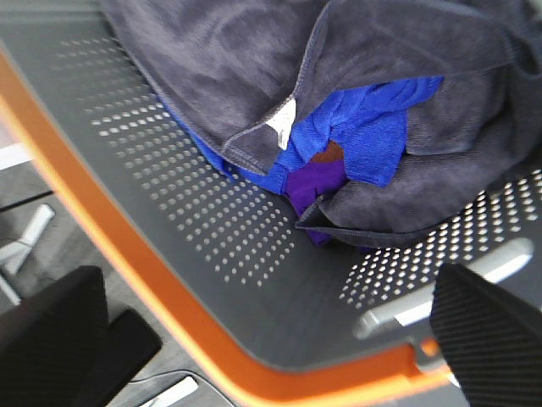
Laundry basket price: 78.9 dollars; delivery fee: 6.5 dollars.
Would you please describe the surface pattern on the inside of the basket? It is covered with rows of small holes.
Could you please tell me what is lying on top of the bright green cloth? There is no bright green cloth in view; the bright cloth under the dark fabric is blue.
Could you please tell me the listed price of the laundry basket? The laundry basket is listed at 78.9 dollars.
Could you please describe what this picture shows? A view from above of a basket with an orange rim holding crumpled dark grey, blue and purple cloths, with dark gripper fingers at the lower corners.
Relative to the hand, does the grey perforated basket @ (238, 255) fall on the left or right? The grey perforated basket @ (238, 255)? left.
Tell me how much farther the gripper must advance to line up with the grey perforated basket @ (238, 255). Approx. 0.191 m.
Move the end effector until it points at the dark charcoal towel @ (255, 59) — how far in each direction, sideways and vertical? Approximately 0.007 m to the left and 0.049 m up.
